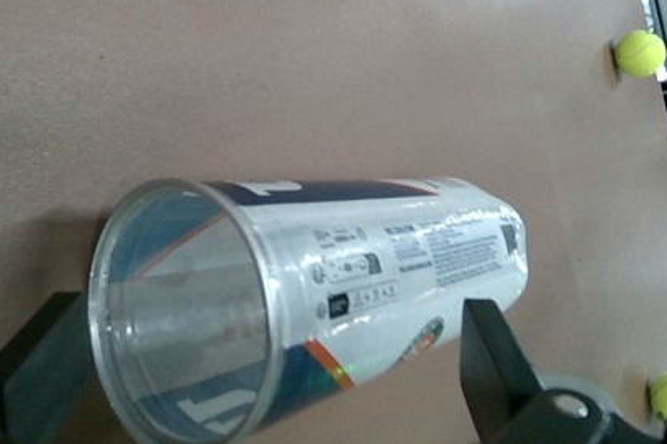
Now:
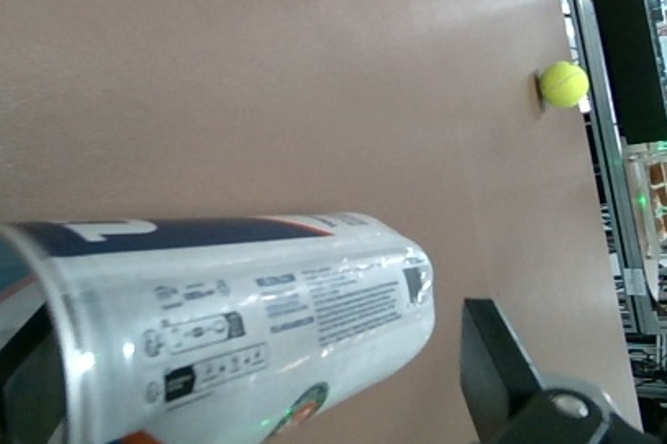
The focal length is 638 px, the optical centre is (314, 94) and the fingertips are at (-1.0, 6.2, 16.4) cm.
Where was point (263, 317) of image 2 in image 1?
[393, 259]
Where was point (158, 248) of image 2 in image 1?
[310, 201]
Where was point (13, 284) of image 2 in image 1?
[186, 233]
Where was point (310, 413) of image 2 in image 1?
[429, 345]
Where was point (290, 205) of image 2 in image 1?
[391, 171]
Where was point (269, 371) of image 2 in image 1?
[401, 303]
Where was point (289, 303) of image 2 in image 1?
[411, 249]
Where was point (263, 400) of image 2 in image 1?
[396, 327]
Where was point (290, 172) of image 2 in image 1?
[389, 142]
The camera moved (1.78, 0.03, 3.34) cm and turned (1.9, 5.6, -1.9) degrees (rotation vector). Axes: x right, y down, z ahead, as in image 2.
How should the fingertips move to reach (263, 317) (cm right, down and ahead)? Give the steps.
In image 1: (393, 259)
Lens distortion: small
Without the rotation = (393, 259) rotated by (-1.9, -5.6, 1.9) degrees = (325, 282)
Parallax in x = 325 - 263 = 62 px
Pixels from centre = 325 - 314 = 11 px
Depth = (focal length * move right - pixels from centre * move ahead) / parallax = (638 * 1.78 - 11 * 3.34) / 62 = (1135.64 - 36.74) / 62 = 1098.9 / 62 = 17.7 cm
Right of the camera = (x - centre x) * depth / focal length = (263 - 314) * 17.7 / 638 = -1.4 cm
Down from the camera = (y - centre y) * depth / focal length = (317 - 94) * 17.7 / 638 = 6.2 cm
From the fingertips = (right, down, depth) - fingertips = (-1.4, 6.2, 17.7) - (-1.0, 6.2, 16.4) = (-0.4, 0.0, 1.3) cm
Is that point where the fingertips would close? maybe
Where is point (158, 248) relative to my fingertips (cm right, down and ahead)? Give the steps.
In image 1: (310, 201)
Lens distortion: small
Without the rotation = (310, 201) rotated by (-1.9, -5.6, 1.9) degrees = (243, 222)
Parallax in x = 243 - 158 = 85 px
Pixels from centre = 243 - 314 = -71 px
Depth = (focal length * move right - pixels from centre * move ahead) / parallax = (638 * 1.78 - (-71) * 3.34) / 85 = (1135.64 - (-237.14)) / 85 = 1372.78 / 85 = 16.2 cm
Right of the camera = (x - centre x) * depth / focal length = (158 - 314) * 16.2 / 638 = -4.0 cm
Down from the camera = (y - centre y) * depth / focal length = (248 - 94) * 16.2 / 638 = 3.9 cm
From the fingertips = (right, down, depth) - fingertips = (-4.0, 3.9, 16.2) - (-1.0, 6.2, 16.4) = (-3.0, -2.3, -0.2) cm
Is that point where the fingertips would close? no
